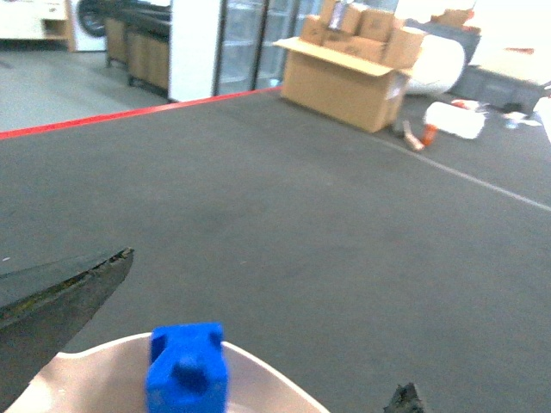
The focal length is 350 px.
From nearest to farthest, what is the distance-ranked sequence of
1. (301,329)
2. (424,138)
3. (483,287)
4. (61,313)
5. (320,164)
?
(61,313) → (301,329) → (483,287) → (320,164) → (424,138)

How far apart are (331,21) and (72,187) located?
3.449ft

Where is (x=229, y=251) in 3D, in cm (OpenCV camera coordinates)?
(-9.0, 6.5, 58.9)

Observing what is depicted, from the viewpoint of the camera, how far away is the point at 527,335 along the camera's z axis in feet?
1.849

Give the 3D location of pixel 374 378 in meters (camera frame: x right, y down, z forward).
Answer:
(0.116, 0.208, 0.435)

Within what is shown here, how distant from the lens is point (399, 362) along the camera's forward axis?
0.463m

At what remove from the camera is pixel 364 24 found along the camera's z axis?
3.938ft

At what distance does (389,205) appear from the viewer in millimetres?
853

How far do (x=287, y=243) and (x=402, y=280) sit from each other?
8.60 inches

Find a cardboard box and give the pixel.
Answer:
(348,73)

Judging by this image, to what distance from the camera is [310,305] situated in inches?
20.52

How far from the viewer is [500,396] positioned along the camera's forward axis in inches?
17.70

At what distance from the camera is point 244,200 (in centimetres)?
74.4

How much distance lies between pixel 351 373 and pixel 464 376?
166 millimetres

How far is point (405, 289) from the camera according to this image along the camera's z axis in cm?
60.0

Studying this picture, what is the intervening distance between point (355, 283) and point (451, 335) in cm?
16.2

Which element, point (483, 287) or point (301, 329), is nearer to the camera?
point (301, 329)

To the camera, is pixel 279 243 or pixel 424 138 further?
pixel 424 138
